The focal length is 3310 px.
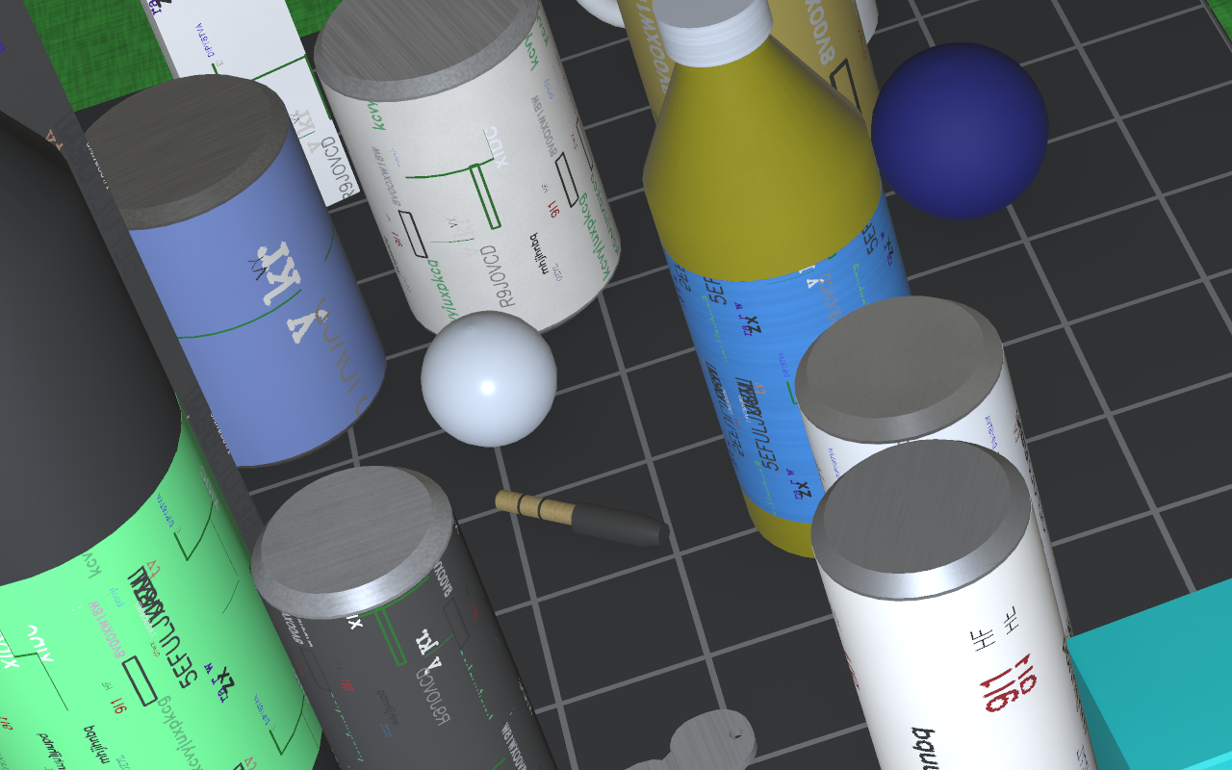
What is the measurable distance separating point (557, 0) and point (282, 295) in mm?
244

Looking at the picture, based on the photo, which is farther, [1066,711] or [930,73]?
[930,73]

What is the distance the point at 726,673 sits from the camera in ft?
3.109

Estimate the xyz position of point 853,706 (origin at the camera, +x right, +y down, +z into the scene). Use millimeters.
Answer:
(66, 90, 925)

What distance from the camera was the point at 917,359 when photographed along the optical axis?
0.821 metres

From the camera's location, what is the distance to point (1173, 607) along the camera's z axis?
0.844 meters

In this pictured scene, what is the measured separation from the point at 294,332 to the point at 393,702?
230 mm

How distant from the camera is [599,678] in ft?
3.148

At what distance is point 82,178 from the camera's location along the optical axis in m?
0.909

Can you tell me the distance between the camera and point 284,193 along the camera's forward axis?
1017 mm

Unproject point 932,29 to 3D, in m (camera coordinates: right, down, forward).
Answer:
(0.110, -0.124, 1.153)

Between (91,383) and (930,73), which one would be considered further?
(930,73)

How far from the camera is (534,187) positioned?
1.047 meters

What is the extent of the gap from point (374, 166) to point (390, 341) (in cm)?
8.0

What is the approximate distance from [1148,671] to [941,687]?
0.235ft

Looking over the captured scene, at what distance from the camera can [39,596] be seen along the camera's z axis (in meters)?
0.818

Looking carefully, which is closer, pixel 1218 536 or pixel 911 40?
pixel 1218 536
